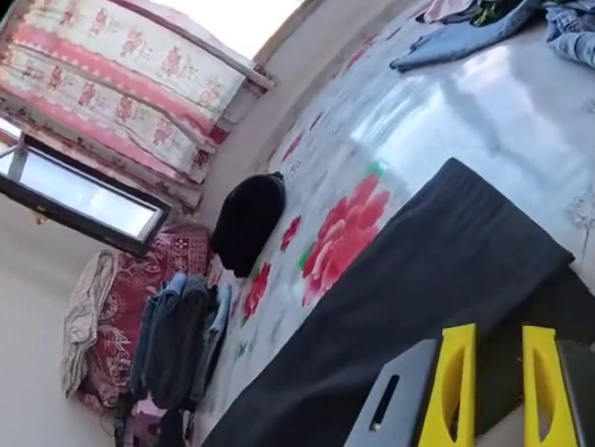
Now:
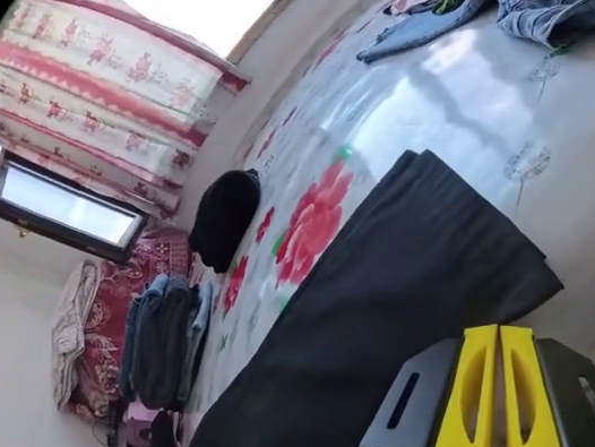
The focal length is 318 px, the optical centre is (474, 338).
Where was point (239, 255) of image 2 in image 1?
[261, 261]
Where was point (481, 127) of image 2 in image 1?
[535, 159]
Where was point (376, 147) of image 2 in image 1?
[413, 165]
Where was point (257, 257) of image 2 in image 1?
[281, 266]
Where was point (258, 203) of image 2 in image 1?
[283, 209]
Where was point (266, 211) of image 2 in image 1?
[292, 218]
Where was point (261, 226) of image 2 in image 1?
[286, 234]
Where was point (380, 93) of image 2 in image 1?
[416, 106]
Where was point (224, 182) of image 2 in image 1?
[249, 186]
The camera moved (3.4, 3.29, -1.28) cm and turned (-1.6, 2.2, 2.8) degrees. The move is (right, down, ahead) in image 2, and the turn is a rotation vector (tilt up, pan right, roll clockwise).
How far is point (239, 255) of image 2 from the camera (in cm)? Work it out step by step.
Same point in image 1: (261, 261)
Lens distortion: too large to triangulate
Depth by eye ~ 75.5 cm
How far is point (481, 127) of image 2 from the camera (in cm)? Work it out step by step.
Same point in image 1: (535, 159)
Lens distortion: too large to triangulate
Depth by eye ~ 28.8 cm
